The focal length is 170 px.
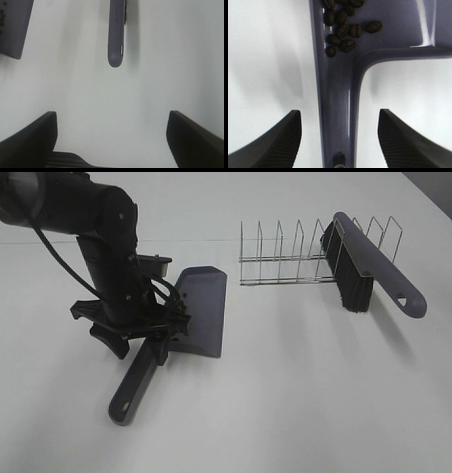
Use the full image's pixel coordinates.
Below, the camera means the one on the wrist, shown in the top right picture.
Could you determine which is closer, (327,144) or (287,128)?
(287,128)

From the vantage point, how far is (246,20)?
0.147 meters

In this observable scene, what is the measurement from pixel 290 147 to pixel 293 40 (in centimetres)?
9.4

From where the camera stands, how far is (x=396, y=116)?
106 millimetres

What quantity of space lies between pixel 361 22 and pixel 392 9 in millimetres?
28

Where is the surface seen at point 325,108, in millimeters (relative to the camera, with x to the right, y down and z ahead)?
(-14, 34, 179)

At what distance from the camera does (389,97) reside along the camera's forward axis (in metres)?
0.183

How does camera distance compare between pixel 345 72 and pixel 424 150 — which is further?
pixel 345 72

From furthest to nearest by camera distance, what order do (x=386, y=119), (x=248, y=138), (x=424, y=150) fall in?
(x=248, y=138)
(x=386, y=119)
(x=424, y=150)

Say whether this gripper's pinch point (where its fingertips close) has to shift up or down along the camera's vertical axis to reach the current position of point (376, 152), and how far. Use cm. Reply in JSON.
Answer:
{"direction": "down", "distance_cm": 6.0}

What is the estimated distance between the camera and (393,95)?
0.183m

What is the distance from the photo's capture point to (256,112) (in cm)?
18.5

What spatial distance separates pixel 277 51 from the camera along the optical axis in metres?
0.159

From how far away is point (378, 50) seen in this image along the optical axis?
16.0 cm

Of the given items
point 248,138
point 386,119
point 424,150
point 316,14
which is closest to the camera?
point 424,150

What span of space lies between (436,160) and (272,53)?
0.479 feet

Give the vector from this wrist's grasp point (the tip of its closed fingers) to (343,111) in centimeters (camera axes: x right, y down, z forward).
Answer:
(0.4, 0.5, 6.0)

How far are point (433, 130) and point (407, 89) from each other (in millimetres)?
65

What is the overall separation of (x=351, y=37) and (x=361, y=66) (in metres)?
0.029

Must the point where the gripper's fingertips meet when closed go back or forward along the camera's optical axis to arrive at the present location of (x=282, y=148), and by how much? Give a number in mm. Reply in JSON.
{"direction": "back", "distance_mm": 36}

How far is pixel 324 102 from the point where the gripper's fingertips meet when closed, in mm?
58

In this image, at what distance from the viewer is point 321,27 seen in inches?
5.87

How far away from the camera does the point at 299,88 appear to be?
0.176 meters

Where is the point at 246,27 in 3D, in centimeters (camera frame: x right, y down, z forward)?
(-8.0, -4.2, 15.0)

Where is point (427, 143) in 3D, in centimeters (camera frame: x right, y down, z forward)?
(3.9, 3.0, 7.8)

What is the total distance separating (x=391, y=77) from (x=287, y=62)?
103 millimetres
